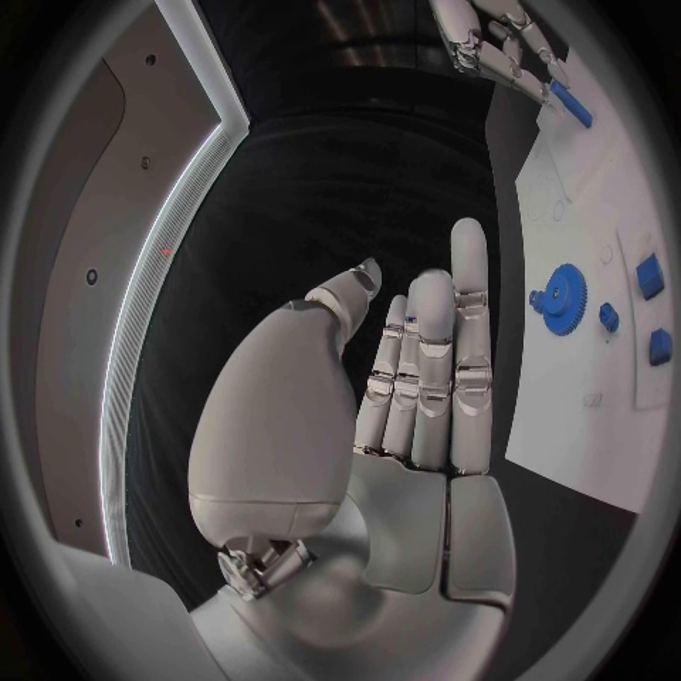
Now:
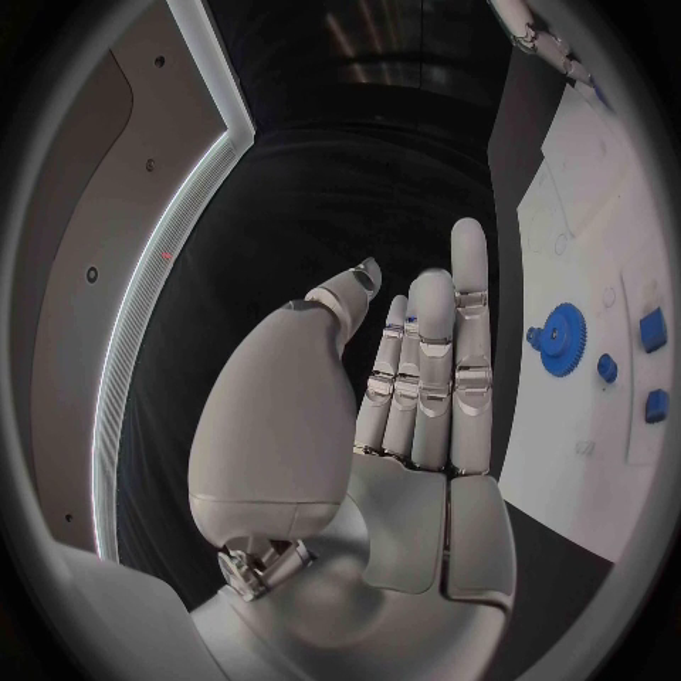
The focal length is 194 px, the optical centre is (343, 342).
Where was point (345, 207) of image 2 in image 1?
[344, 191]
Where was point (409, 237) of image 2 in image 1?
[409, 218]
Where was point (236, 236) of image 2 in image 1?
[235, 226]
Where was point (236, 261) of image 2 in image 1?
[236, 251]
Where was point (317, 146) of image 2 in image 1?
[313, 133]
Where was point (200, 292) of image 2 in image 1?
[201, 284]
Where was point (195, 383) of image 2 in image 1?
[199, 375]
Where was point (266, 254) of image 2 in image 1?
[266, 241]
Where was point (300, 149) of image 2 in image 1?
[296, 137]
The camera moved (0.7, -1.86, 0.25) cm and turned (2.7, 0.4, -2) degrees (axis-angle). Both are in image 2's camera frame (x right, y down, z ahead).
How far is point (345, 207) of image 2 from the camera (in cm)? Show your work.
Same point in image 1: (344, 191)
Lens distortion: too large to triangulate
Depth ≈ 70.5 cm
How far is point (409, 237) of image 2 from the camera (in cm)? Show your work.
Same point in image 1: (409, 218)
Lens distortion: too large to triangulate
Depth ≈ 61.6 cm
